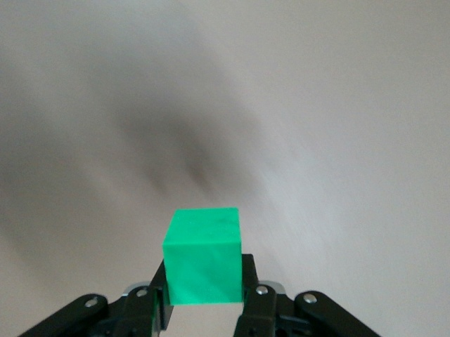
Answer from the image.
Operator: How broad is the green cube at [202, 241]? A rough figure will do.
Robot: approximately 4 cm
